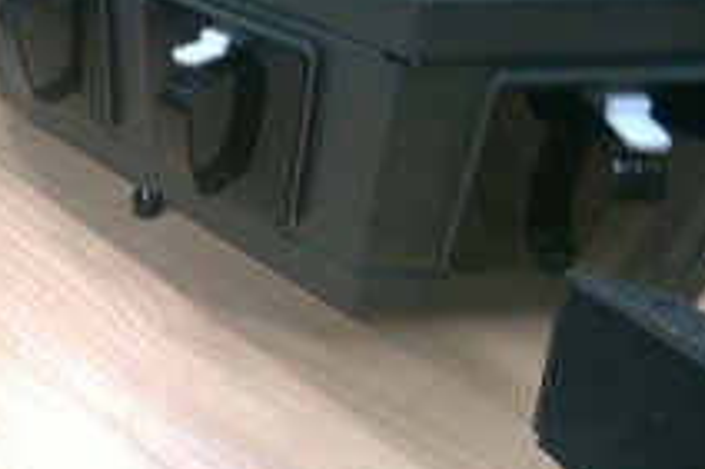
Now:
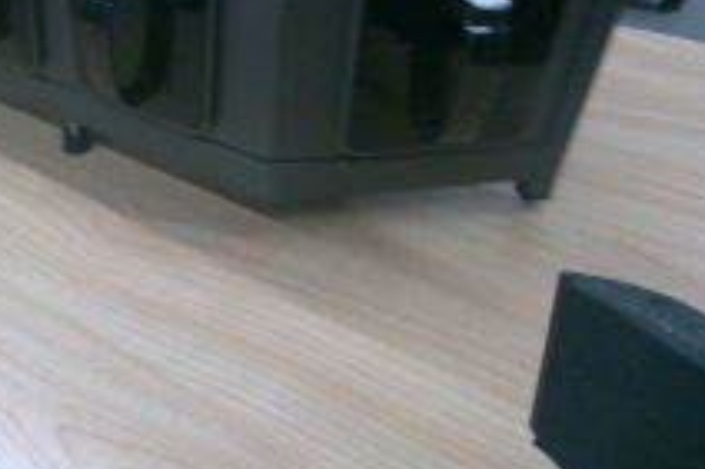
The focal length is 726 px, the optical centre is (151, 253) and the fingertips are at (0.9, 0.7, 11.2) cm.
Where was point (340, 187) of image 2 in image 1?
[438, 302]
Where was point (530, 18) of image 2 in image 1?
[693, 149]
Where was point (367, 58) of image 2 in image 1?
[484, 180]
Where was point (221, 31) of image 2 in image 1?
[315, 133]
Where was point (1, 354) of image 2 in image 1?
[50, 466]
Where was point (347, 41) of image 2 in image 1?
[463, 162]
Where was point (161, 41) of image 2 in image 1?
[247, 126]
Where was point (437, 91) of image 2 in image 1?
[561, 208]
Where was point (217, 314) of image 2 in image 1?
[286, 440]
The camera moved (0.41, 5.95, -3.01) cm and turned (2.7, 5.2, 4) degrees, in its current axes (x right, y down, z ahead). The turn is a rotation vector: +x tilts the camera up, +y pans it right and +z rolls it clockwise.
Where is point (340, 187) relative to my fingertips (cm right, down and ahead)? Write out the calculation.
Same point in image 1: (438, 302)
Lens distortion: small
With the camera's turn undone = (438, 302) rotated by (-2.7, -5.2, -4) degrees = (369, 317)
Shift in y = 317 - 187 = 130 px
Pixels from centre = 317 - 253 = 64 px
Depth = (focal length * move down - pixels from centre * move ahead) / shift = (726 * 5.95 - 64 * (-3.01)) / 130 = (4319.7 - (-192.64)) / 130 = 4512.34 / 130 = 34.7 cm
Right of the camera = (x - centre x) * depth / focal length = (340 - 151) * 34.7 / 726 = 9.0 cm
Down from the camera = (y - centre y) * depth / focal length = (187 - 253) * 34.7 / 726 = -3.2 cm
From the fingertips = (right, down, depth) - fingertips = (9.0, -3.2, 34.7) - (0.9, 0.7, 11.2) = (8.1, -3.9, 23.5) cm
Between the fingers? no
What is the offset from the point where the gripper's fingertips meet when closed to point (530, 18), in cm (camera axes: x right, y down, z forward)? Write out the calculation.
Same point in image 1: (693, 149)
Lens distortion: small
With the camera's turn undone = (693, 149) rotated by (-2.7, -5.2, -4) degrees = (587, 156)
Shift in y = 156 - 18 = 138 px
Pixels from centre = 156 - 253 = -97 px
Depth = (focal length * move down - pixels from centre * move ahead) / shift = (726 * 5.95 - (-97) * (-3.01)) / 138 = (4319.7 - 291.97) / 138 = 4027.73 / 138 = 29.2 cm
Right of the camera ~ 15.4 cm
Down from the camera ~ -9.5 cm
From the fingertips = (right, down, depth) - fingertips = (15.4, -9.5, 29.2) - (0.9, 0.7, 11.2) = (14.5, -10.2, 18.0) cm
Between the fingers? no
